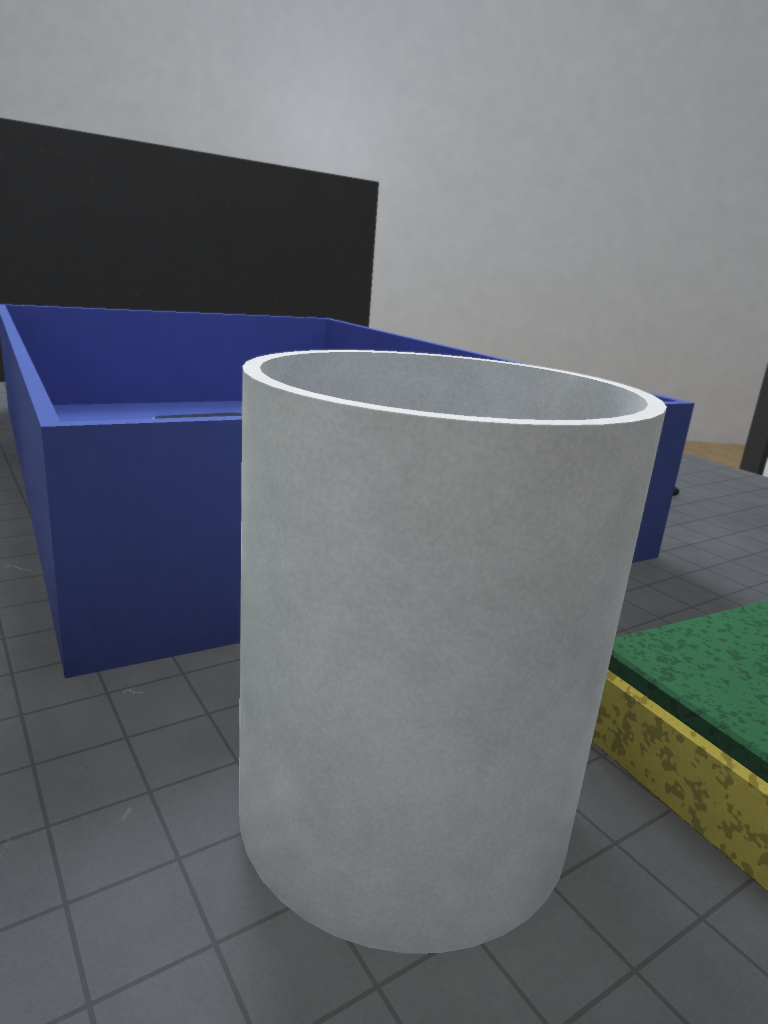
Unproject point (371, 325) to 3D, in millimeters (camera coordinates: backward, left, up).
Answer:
(-3674, 68, 1021)

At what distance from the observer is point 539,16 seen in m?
3.227

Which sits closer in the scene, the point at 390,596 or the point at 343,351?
the point at 390,596

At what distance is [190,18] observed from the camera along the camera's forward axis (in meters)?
3.150

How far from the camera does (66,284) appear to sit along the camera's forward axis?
0.709 meters

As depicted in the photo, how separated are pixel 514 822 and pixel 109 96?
3.972 meters

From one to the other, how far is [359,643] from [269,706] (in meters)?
0.028

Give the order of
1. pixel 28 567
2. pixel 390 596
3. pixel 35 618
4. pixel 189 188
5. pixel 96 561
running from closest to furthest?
pixel 390 596, pixel 96 561, pixel 35 618, pixel 28 567, pixel 189 188

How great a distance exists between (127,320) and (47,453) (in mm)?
385

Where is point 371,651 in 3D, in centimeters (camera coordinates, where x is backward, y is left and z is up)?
(-10.6, 0.2, -2.2)

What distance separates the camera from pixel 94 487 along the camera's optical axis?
0.182m

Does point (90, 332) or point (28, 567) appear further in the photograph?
point (90, 332)

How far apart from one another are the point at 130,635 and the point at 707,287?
13.685 feet

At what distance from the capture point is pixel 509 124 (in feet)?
11.083

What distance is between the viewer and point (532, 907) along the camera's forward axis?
0.134m

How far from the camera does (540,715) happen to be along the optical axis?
0.369 ft

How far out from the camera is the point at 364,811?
11.6cm
